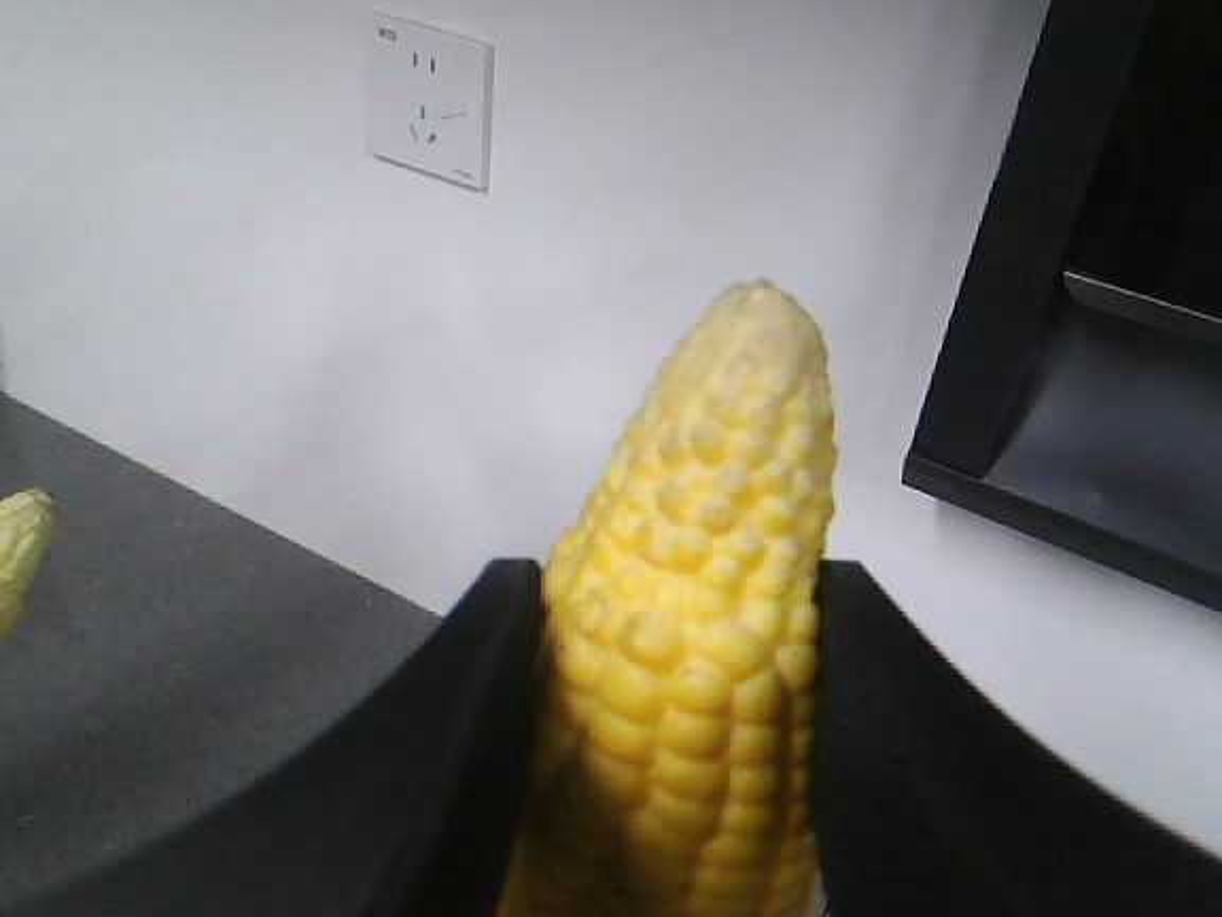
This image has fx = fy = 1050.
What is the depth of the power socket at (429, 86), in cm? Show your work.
Real size ≈ 8.9 cm
Edge pixels: (425, 174), (432, 28)
Size in pixels = √((432 − 425)² + (174 − 28)²) = 146 px
Depth = focal length × real size / size in pixels = 1050 × 8.9 / 146 = 64.0 cm
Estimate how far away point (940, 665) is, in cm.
9.2
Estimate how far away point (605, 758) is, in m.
0.08
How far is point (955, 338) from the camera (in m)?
0.46
